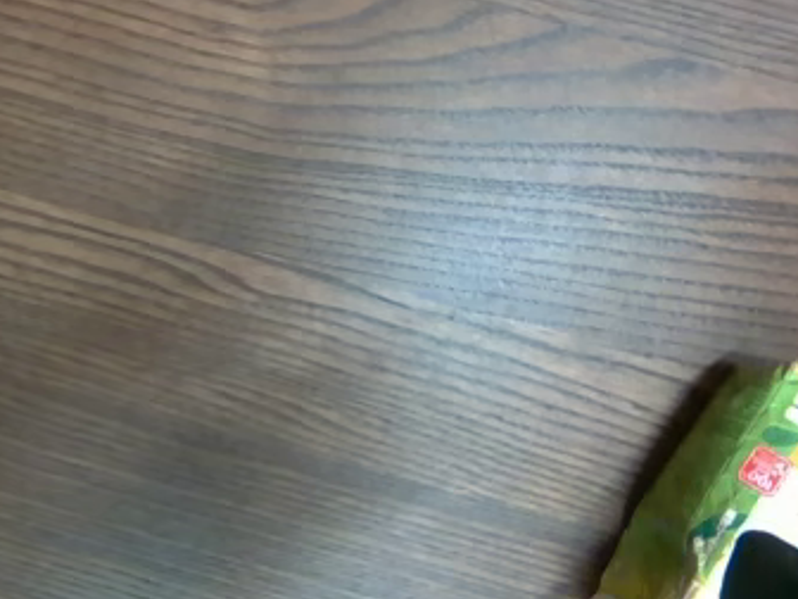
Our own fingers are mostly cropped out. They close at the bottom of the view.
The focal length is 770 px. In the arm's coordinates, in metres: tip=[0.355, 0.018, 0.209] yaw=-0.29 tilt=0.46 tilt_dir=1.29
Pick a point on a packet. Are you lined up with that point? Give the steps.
Packet: at (784, 457)
Spot straight below the gripper: (304, 386)
Offset right in the picture ~ 0.166 m
Offset up in the picture ~ -0.018 m
Picture right, in the arm's axes = (cos(yaw), sin(yaw)) = (cos(-0.29), sin(-0.29)) = (0.958, -0.286)
Picture up, in the arm's axes = (-sin(yaw), cos(yaw)) = (0.286, 0.958)
Move = offset right * picture right + offset up * picture up = 0.166 * (0.958, -0.286) + (-0.018) * (0.286, 0.958) = (0.154, -0.065) m
New position = tip + move = (0.355, 0.018) + (0.154, -0.065) = (0.509, -0.047) m
Length of the move = sqrt(0.154**2 + (-0.065)**2) = 0.167 m
Lined up (within 0.02 m)? 0.167 >= 0.02, so no
